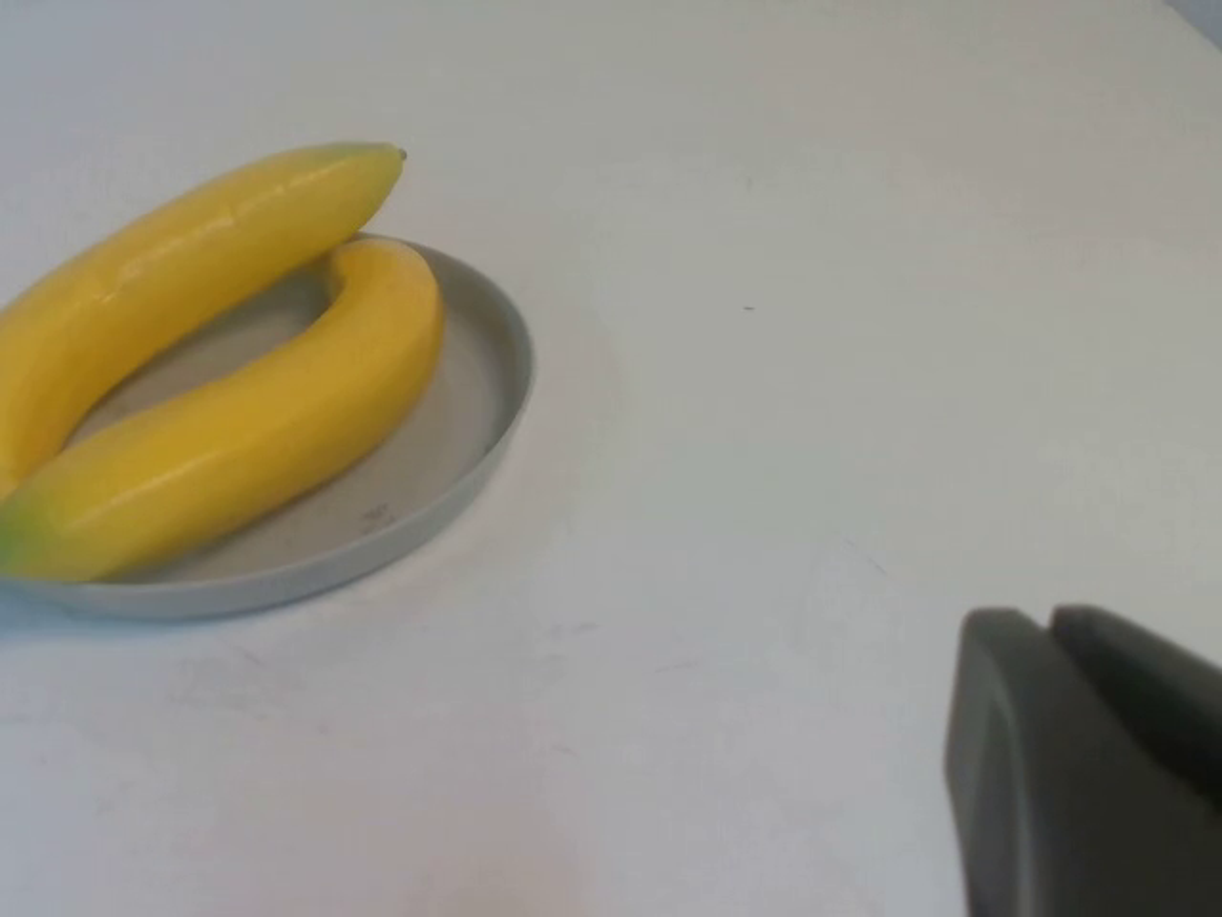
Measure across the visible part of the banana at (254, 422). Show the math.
Real size ≈ 14.1 cm
Opposite edges: (43, 578), (437, 288)
Apparent size = √((437 - 43)² + (578 - 288)²) = 489 px
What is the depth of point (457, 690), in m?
0.28
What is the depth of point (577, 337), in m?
0.39
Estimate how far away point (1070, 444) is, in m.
0.35
